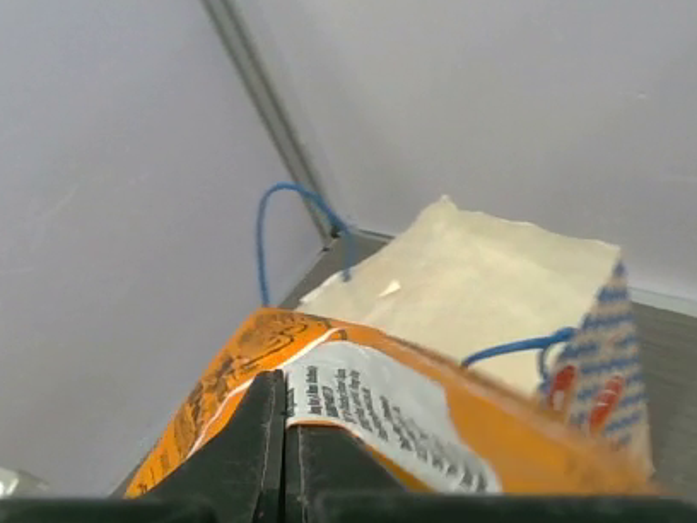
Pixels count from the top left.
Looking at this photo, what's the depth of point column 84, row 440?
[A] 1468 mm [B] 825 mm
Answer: B
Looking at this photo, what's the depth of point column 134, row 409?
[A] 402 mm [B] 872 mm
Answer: B
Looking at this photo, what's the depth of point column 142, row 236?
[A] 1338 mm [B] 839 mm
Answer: B
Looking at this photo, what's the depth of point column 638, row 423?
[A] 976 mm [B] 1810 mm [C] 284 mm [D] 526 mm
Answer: D
